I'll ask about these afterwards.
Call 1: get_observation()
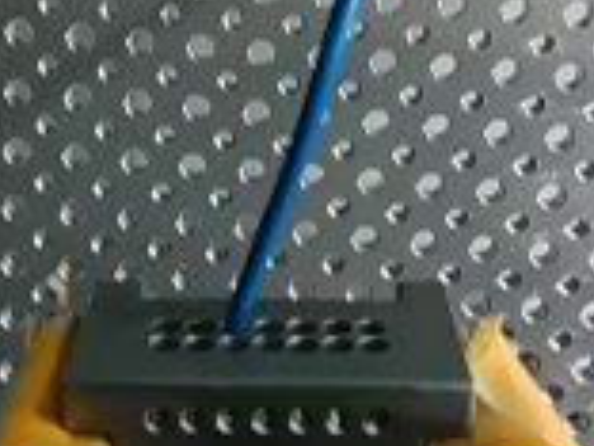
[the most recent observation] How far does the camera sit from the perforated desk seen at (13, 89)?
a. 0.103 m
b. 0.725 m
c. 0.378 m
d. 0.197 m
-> c.
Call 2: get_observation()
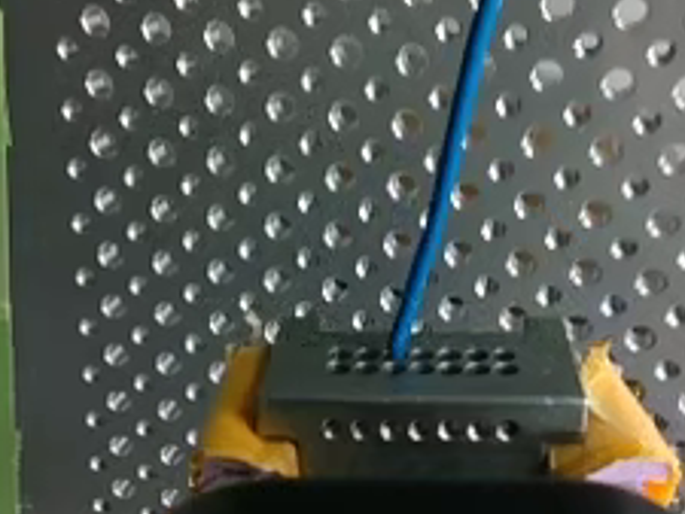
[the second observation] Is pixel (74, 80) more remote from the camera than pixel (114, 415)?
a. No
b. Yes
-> a.
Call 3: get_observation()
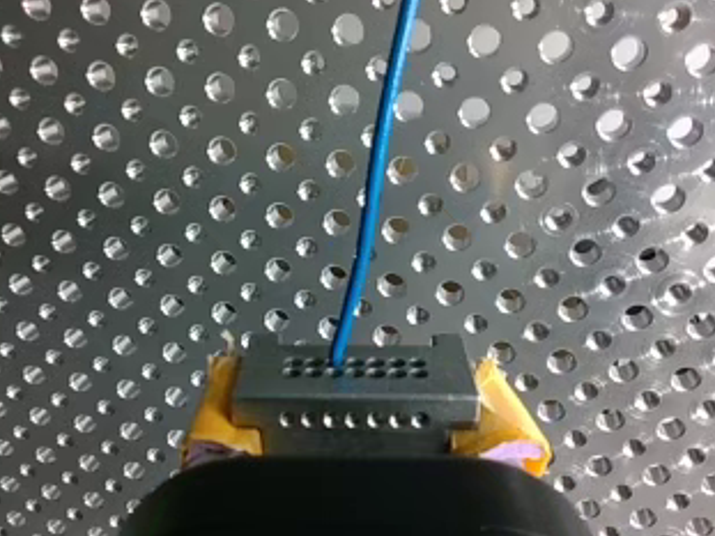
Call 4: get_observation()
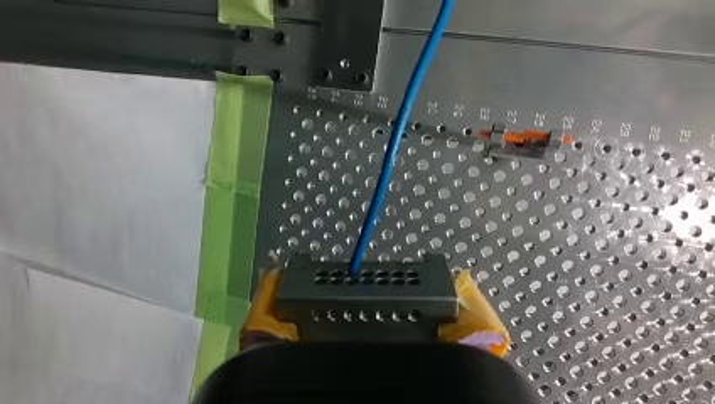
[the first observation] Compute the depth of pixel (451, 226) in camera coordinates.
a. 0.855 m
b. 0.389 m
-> b.
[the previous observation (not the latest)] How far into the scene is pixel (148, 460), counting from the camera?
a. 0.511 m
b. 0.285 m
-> b.
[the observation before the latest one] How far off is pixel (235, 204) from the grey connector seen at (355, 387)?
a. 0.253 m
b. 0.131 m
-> b.
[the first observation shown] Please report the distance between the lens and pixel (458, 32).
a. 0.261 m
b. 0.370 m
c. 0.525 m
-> b.
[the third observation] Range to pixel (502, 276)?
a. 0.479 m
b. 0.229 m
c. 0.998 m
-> b.
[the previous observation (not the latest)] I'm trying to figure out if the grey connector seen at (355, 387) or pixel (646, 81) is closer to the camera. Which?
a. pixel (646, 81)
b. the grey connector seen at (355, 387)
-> b.
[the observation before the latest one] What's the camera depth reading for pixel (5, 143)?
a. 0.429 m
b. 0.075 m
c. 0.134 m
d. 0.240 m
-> d.
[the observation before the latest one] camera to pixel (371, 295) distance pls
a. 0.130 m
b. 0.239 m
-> b.
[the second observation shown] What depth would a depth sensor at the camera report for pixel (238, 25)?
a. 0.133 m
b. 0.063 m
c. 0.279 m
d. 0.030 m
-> c.
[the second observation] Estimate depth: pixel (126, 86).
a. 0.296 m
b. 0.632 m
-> a.
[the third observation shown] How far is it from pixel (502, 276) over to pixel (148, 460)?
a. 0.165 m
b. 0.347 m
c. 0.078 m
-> a.
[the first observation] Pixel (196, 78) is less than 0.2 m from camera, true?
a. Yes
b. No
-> b.
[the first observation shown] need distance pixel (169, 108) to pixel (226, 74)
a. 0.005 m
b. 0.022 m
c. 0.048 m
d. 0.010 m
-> b.
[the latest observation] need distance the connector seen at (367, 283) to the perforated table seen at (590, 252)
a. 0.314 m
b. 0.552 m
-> a.
